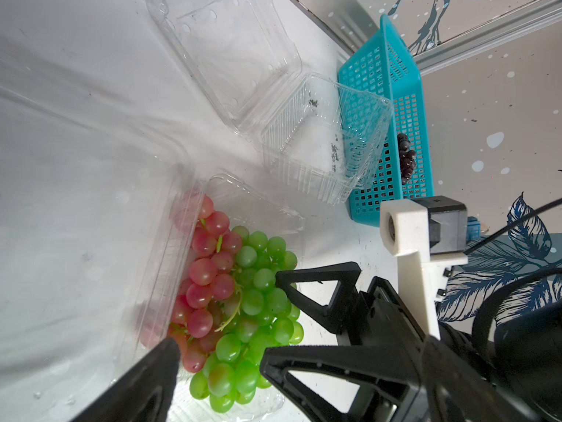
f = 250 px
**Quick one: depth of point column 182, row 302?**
approx. 20.2 cm

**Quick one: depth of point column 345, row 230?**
approx. 44.3 cm

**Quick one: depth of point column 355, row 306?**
approx. 22.4 cm

